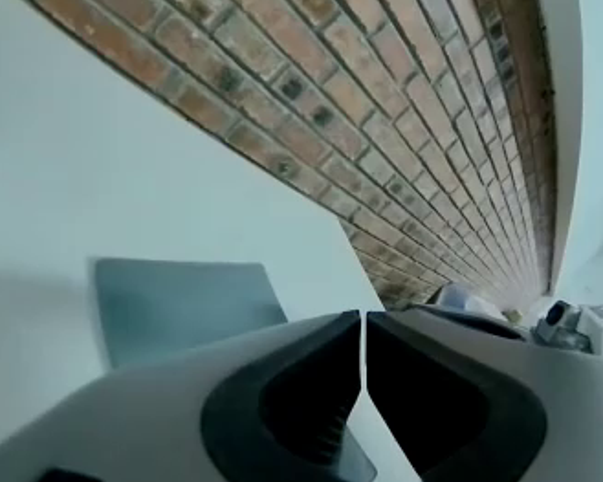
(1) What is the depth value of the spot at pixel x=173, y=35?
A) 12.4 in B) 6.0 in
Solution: A) 12.4 in
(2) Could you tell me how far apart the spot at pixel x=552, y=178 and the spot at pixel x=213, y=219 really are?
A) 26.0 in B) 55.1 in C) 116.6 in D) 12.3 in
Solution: B) 55.1 in
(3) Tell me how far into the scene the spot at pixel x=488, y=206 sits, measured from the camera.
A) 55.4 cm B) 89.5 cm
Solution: B) 89.5 cm
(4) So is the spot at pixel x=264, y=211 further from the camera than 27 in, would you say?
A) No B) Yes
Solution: A) No
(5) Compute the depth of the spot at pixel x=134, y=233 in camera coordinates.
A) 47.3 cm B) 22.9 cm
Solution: B) 22.9 cm
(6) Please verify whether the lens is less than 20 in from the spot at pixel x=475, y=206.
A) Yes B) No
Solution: B) No
